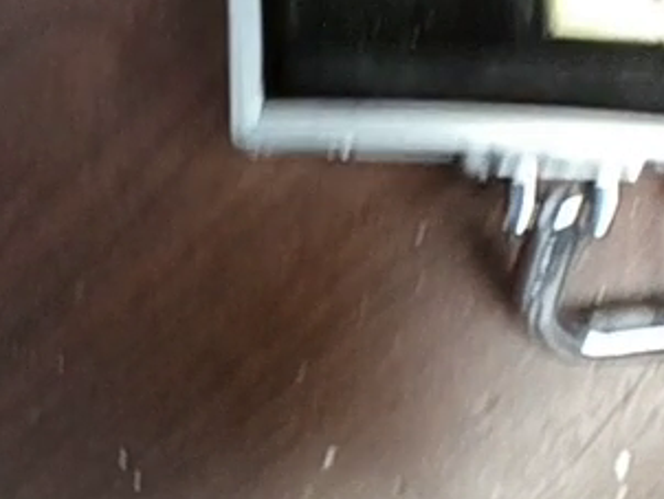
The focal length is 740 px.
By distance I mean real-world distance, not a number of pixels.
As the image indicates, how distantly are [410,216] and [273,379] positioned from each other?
0.04 metres

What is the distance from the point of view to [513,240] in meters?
0.15

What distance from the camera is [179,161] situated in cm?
15.0

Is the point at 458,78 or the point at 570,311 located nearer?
the point at 458,78

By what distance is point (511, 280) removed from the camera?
0.15 m

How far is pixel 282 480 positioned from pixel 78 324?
2.19 inches

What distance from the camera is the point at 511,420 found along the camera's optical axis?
15.2cm

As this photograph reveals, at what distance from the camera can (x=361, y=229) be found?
151 millimetres

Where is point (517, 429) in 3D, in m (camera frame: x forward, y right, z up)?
(0.152, 0.040, -0.037)

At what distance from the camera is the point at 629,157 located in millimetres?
118

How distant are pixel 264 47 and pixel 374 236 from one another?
4.9cm

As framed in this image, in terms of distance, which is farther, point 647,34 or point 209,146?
point 209,146

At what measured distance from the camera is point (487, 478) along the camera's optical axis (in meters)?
0.15

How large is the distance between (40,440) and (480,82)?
11.9cm

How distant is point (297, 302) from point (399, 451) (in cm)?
3.8

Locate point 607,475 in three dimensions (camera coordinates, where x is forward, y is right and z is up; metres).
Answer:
(0.152, 0.063, -0.048)

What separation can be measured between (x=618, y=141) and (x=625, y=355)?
5.5 centimetres

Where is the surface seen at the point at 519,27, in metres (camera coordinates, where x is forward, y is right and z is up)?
(0.129, 0.035, 0.040)

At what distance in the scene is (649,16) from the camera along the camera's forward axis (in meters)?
0.12

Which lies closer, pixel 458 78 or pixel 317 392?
pixel 458 78

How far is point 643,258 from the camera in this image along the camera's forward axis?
0.493 feet
